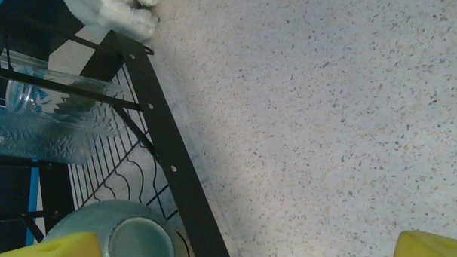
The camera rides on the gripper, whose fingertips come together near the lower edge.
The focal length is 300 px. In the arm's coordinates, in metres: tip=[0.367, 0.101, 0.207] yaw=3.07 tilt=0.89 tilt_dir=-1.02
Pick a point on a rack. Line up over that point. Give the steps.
Rack: at (169, 156)
Going straight down, the gripper lands at: (382, 218)
Offset right in the image ≈ -0.206 m
Offset up in the image ≈ 0.068 m
Image right, in the arm's axes = (cos(yaw), sin(yaw)) = (cos(3.07), sin(3.07)) = (-0.997, 0.072)
Image up, in the arm's axes = (-sin(yaw), cos(yaw)) = (-0.072, -0.997)
Move = offset right × image right + offset up × image up = -0.206 × (-0.997, 0.072) + 0.068 × (-0.072, -0.997) = (0.200, -0.083) m
Goal = tip + move = (0.367, 0.101) + (0.200, -0.083) = (0.567, 0.018) m
Length of the move = √(0.200² + (-0.083)²) = 0.217 m
Lined up to begin with (within 0.02 m)? 0.217 ≥ 0.02, so no
